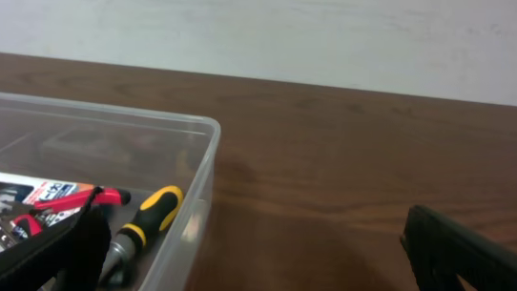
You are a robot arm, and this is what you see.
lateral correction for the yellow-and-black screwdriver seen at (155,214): Left
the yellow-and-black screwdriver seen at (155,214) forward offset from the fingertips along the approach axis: 6 in
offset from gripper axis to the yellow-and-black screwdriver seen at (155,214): Left 3 in; down 5 in
